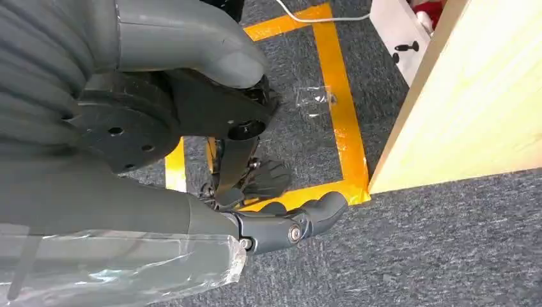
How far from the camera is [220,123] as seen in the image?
0.304 meters

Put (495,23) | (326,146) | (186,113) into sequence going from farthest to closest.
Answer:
1. (326,146)
2. (186,113)
3. (495,23)

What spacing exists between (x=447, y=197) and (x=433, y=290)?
0.638 feet

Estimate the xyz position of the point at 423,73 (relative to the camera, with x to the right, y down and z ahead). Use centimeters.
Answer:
(10.3, -5.6, 18.7)

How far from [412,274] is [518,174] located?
0.309m

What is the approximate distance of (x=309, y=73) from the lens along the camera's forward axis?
2.506 feet

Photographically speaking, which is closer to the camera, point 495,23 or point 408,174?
point 495,23

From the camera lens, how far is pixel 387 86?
700 millimetres

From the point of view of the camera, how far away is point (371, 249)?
60.2 centimetres

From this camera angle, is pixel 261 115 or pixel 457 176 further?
pixel 457 176

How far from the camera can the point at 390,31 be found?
0.680 metres

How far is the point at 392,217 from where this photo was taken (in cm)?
61.2

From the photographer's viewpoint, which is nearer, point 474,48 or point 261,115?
point 474,48

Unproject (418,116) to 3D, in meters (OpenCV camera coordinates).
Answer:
(0.126, -0.034, 0.236)

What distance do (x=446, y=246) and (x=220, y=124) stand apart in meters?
0.546

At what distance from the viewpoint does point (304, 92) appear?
751 millimetres

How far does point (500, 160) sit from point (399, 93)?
0.291 meters

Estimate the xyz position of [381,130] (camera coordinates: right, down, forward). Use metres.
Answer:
(0.267, -0.061, 0.672)

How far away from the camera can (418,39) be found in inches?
22.52

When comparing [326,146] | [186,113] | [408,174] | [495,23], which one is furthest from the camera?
[326,146]

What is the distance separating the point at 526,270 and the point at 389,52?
1.841 feet

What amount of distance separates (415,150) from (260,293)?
480mm

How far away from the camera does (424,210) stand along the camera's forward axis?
60.1 cm
